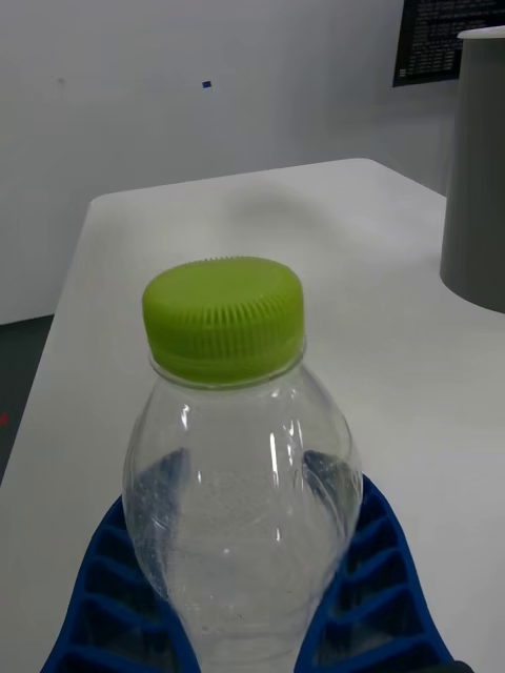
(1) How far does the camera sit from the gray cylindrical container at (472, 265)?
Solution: roughly 405 millimeters
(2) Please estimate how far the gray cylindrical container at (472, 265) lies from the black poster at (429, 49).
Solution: roughly 1288 millimeters
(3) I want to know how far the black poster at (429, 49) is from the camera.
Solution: roughly 1302 millimeters
